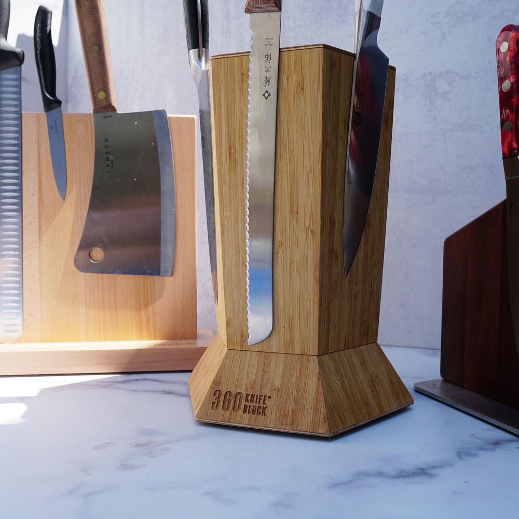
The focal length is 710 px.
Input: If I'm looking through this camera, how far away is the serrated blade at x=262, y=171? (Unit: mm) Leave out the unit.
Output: 518
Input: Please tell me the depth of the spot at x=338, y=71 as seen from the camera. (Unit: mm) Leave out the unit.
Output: 508
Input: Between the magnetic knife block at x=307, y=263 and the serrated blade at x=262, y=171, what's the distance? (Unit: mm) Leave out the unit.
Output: 75
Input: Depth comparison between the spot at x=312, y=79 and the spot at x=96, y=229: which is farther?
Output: spot at x=96, y=229
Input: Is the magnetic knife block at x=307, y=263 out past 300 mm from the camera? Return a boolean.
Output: true
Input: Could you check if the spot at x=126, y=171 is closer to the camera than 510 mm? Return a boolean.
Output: false
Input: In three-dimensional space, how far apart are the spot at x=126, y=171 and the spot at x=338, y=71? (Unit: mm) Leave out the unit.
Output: 273
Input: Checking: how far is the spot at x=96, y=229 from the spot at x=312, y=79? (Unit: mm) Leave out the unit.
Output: 299
